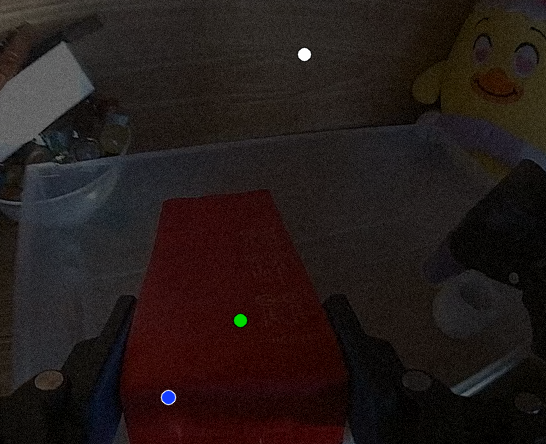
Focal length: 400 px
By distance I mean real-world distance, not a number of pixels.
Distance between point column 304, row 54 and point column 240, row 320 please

0.268 metres

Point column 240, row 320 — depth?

0.102 metres

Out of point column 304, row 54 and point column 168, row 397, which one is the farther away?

Point column 304, row 54

